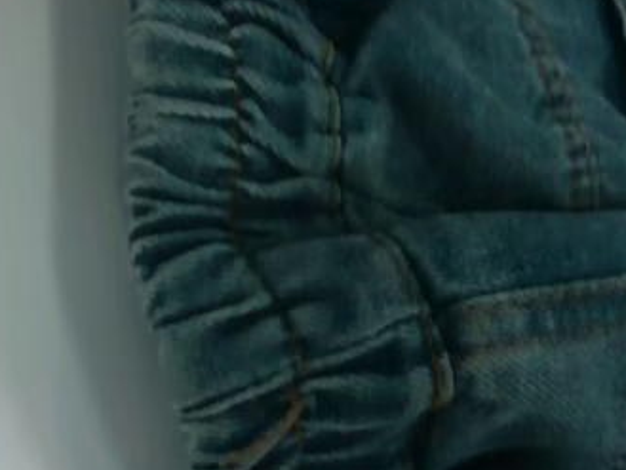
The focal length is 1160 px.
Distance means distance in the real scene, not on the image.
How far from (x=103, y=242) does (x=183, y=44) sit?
35 millimetres

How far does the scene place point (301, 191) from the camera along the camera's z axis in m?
0.19

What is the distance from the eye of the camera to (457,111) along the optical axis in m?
0.21

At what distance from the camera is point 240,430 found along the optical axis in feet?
0.59

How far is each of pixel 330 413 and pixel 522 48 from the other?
9.6cm

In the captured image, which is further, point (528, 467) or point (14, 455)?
point (528, 467)

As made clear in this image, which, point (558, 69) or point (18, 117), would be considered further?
point (558, 69)

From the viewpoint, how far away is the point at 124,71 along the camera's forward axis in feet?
0.66

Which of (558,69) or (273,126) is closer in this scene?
(273,126)

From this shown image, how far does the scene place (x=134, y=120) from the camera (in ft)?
0.60

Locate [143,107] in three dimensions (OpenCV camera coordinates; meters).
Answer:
(-0.027, -0.020, 0.184)

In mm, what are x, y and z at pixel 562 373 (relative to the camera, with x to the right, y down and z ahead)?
(44, 25, 209)

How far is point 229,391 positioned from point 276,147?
0.135 feet

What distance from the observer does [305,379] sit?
18.4 centimetres

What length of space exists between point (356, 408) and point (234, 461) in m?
0.02

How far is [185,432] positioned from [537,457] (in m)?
0.07

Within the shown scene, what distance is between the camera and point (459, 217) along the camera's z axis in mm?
212

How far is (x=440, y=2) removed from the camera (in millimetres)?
225

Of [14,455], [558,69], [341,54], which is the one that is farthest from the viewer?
[558,69]

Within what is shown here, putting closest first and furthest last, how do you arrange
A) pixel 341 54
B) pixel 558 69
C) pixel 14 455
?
pixel 14 455 < pixel 341 54 < pixel 558 69

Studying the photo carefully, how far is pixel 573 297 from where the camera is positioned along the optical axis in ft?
0.71

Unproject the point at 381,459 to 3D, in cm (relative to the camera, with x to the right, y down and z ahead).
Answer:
(1.1, 3.7, 18.9)

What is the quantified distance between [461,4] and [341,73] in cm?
4.0
